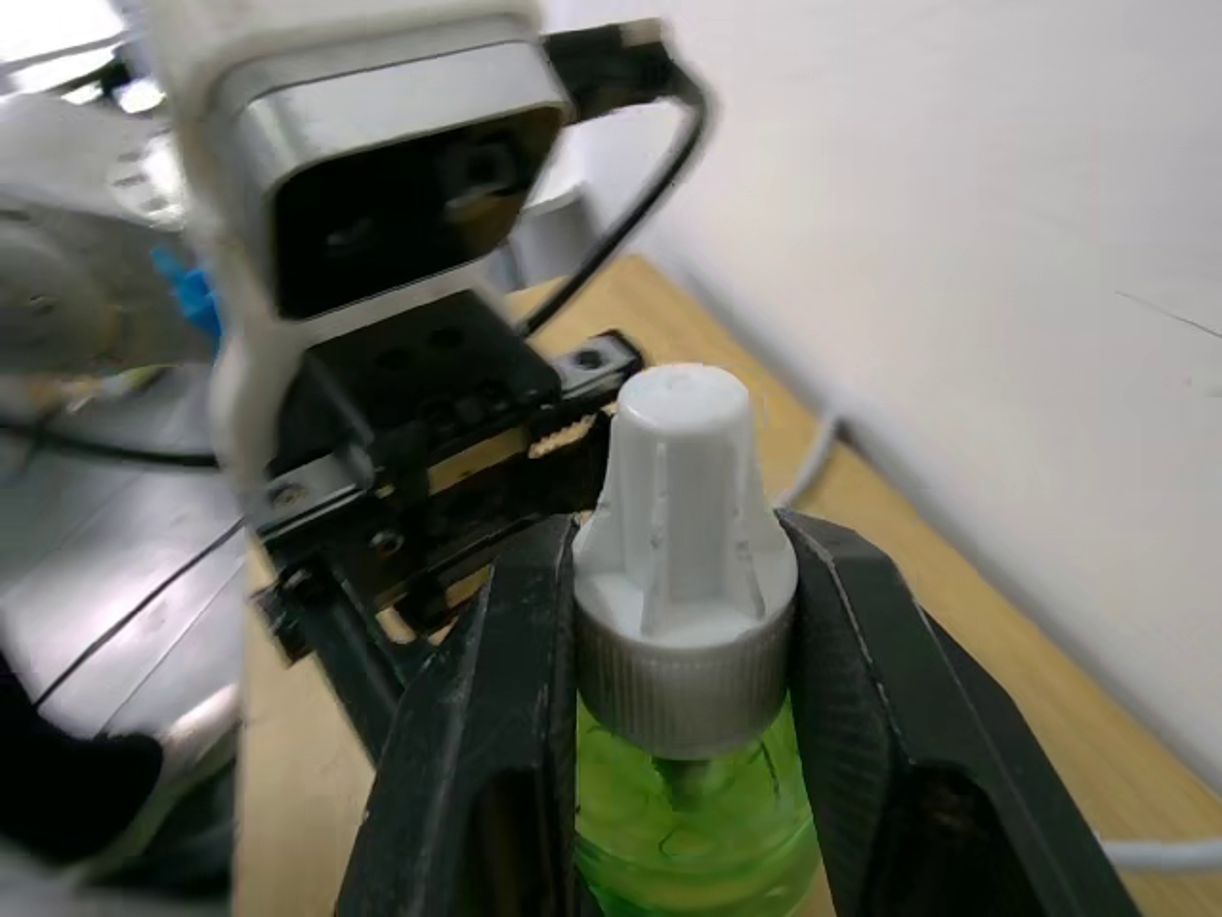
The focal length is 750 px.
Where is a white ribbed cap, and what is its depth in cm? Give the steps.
Position in the image: (684, 562)
Edge pixels: (685, 365), (685, 759)
Span in pixels = 759 - 365 = 394 px
True span: about 4.3 cm
Depth = focal length * true span / span in pixels = 750 * 4.3 / 394 = 8.2 cm
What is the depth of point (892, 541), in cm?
33.6
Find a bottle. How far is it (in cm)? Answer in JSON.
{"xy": [694, 810], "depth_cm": 9.6}
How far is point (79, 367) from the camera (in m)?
0.20
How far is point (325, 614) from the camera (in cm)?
12.0
